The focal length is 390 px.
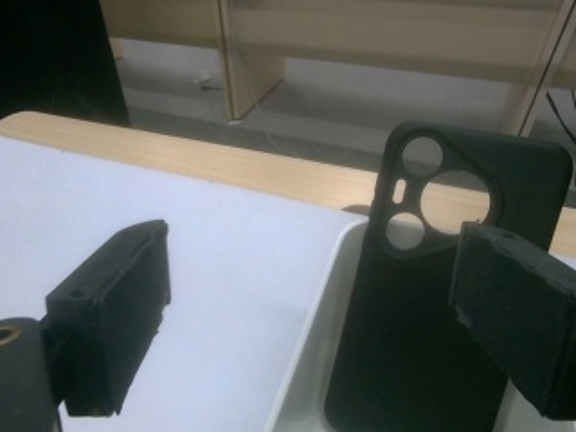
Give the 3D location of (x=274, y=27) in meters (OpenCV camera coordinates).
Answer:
(-0.052, -0.731, 1.514)

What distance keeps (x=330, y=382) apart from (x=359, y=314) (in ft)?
0.140

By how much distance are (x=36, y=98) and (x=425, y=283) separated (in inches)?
61.73

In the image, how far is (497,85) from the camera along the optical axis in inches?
82.21

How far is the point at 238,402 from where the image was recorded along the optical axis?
0.746 feet

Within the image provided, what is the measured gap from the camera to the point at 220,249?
0.320m

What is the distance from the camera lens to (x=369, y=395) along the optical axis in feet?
0.663

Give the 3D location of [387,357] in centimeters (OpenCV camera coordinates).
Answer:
(5.0, 7.1, 19.7)

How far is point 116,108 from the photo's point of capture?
1.404m

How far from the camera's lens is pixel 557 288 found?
68 mm

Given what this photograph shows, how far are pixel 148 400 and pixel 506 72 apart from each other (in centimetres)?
151.0

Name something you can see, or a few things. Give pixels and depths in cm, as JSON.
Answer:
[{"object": "black phone case", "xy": [436, 261], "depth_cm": 18.4}]

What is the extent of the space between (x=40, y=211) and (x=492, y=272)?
1.295 feet

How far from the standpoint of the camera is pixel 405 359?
7.65 inches

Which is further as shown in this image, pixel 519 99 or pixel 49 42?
pixel 519 99

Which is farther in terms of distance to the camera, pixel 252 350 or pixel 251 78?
pixel 251 78

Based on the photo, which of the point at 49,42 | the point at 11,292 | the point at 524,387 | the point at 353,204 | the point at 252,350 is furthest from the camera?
the point at 49,42

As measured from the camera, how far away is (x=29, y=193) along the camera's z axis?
0.384 metres
